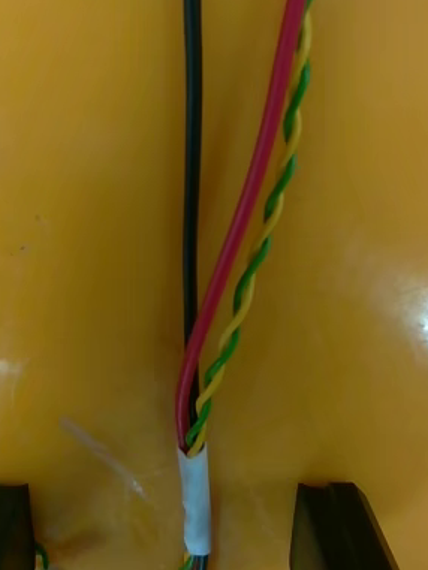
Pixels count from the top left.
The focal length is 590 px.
Question: What's the z-distance of the point at (235, 33) from the camera?
Answer: About 6.4 cm

Question: Along the viewing direction, how far away is the point at (87, 479)?
Answer: About 10.0 cm

Question: Work out how far the point at (271, 451) is from the camera's viewpoint.
Answer: About 9.9 cm

Question: Please report the distance between the lens and the point at (63, 506).
Answer: About 10.3 cm

Question: Which object has the greater depth, the point at (349, 422) or the point at (117, 139)?
Answer: The point at (349, 422)

